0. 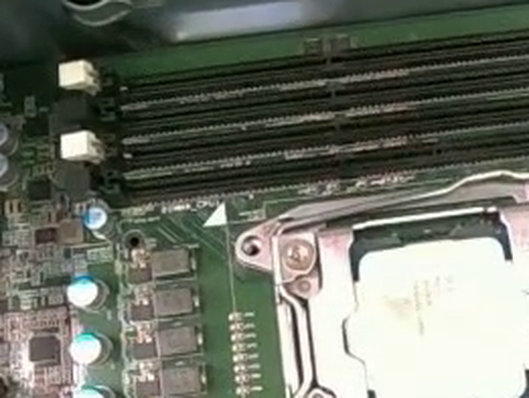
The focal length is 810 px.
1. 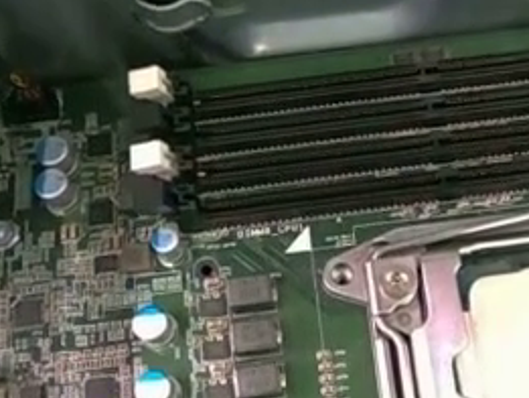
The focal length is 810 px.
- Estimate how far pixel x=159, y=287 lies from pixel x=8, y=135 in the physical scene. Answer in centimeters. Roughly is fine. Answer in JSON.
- {"value_cm": 6}
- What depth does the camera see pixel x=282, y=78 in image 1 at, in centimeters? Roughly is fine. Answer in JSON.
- {"value_cm": 21}
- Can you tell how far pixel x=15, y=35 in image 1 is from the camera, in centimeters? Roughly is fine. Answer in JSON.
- {"value_cm": 20}
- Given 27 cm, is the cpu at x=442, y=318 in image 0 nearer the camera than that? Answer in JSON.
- {"value": true}
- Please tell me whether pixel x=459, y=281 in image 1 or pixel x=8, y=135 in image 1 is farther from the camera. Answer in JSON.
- {"value": "pixel x=8, y=135 in image 1"}
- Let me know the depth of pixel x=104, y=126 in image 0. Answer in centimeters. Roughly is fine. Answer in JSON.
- {"value_cm": 22}
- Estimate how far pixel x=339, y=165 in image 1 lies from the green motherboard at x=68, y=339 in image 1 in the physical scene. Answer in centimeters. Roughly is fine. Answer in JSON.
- {"value_cm": 8}
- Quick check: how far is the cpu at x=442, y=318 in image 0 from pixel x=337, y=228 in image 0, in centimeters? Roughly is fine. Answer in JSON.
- {"value_cm": 4}
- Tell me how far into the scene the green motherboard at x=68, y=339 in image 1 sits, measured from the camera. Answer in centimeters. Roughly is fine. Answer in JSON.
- {"value_cm": 19}
